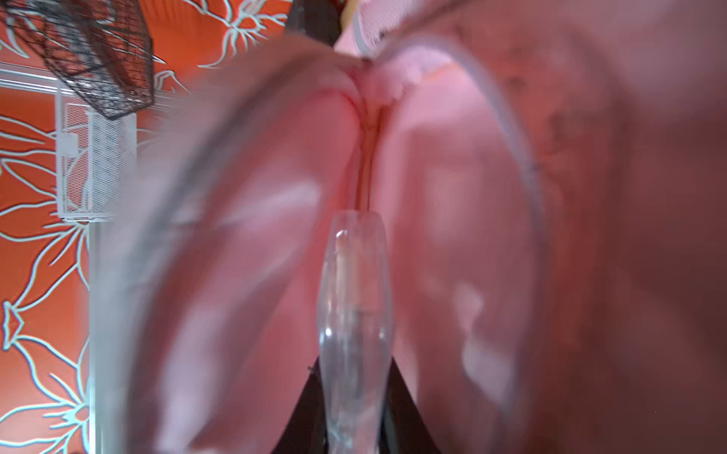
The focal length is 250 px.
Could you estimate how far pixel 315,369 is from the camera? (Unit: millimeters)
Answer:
Roughly 82 millimeters.
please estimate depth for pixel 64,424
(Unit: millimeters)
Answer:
541 millimeters or so.
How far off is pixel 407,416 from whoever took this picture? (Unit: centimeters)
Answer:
The depth is 6.4 centimeters.
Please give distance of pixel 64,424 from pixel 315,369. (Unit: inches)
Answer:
It comes to 33.1 inches.
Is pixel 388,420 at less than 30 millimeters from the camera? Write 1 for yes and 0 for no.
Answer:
0
